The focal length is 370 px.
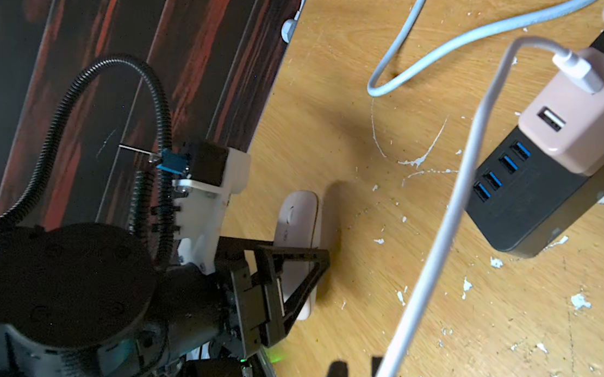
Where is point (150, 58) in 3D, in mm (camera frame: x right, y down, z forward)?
(-212, -175, 548)

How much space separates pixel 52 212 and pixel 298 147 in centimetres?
38.1

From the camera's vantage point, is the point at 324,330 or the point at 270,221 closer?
the point at 324,330

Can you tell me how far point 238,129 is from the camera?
25.38 inches

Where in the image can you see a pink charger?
(583, 115)

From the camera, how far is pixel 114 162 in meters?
0.58

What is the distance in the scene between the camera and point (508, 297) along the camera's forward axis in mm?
213

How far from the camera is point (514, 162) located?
0.638ft

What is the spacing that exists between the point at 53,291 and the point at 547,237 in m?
0.24

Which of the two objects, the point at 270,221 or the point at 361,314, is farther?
the point at 270,221

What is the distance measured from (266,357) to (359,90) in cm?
29.0

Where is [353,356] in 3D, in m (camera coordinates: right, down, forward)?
(0.046, 0.132, 0.311)

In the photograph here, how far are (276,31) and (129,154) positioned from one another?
0.956 ft

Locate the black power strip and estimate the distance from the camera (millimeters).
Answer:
[543,199], 177 millimeters

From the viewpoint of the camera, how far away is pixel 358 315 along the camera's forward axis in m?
0.32

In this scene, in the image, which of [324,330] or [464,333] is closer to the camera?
[464,333]

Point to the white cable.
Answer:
(448,237)

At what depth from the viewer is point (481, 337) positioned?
0.22 m

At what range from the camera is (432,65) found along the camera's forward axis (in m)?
0.30

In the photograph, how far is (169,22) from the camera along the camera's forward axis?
21.20 inches
